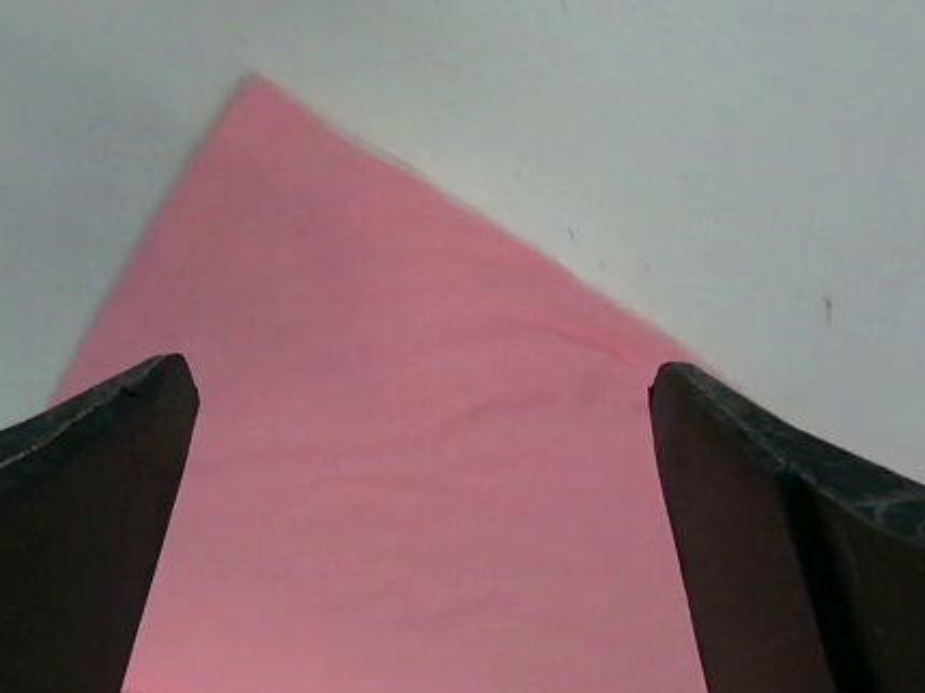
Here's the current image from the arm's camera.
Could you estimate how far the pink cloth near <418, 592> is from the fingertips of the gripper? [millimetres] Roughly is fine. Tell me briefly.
It's 222 millimeters.

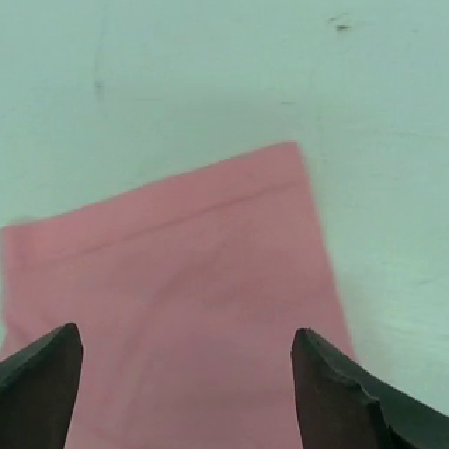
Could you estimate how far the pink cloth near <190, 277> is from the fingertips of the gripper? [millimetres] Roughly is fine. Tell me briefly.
It's 138 millimeters.

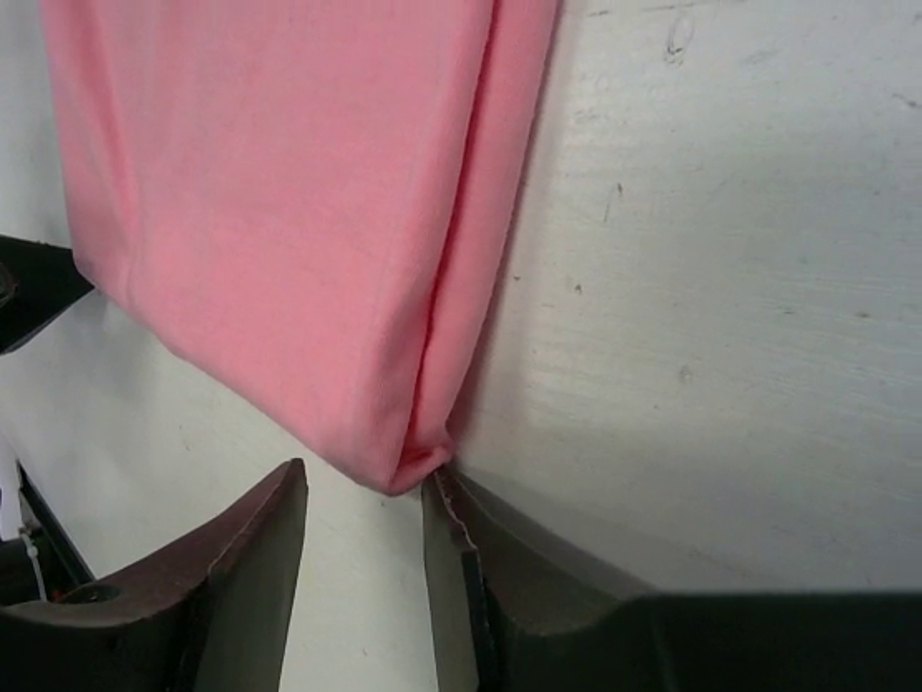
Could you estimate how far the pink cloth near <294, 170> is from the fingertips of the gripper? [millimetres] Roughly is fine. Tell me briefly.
It's 74 millimeters.

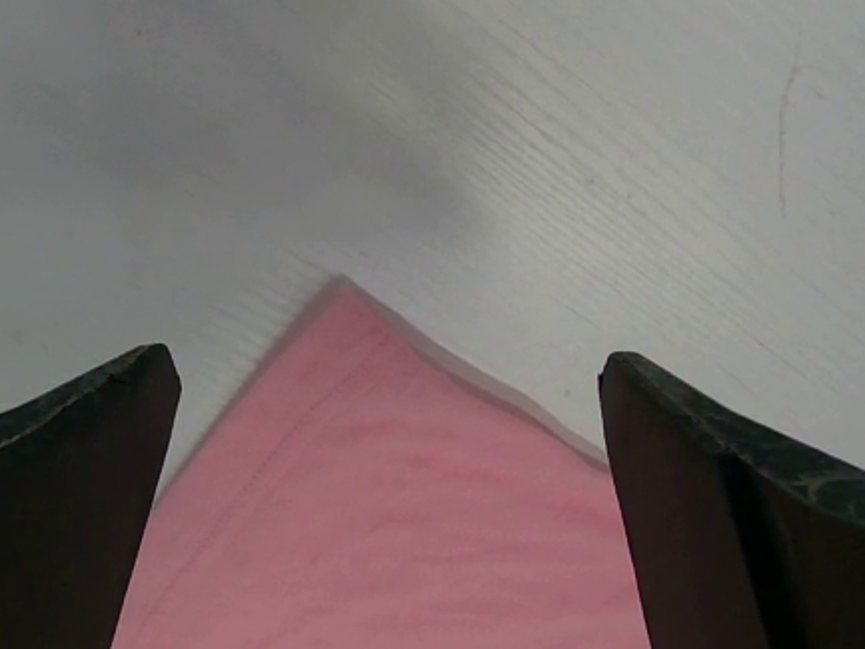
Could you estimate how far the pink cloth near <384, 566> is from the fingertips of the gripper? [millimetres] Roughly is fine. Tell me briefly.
It's 106 millimeters.

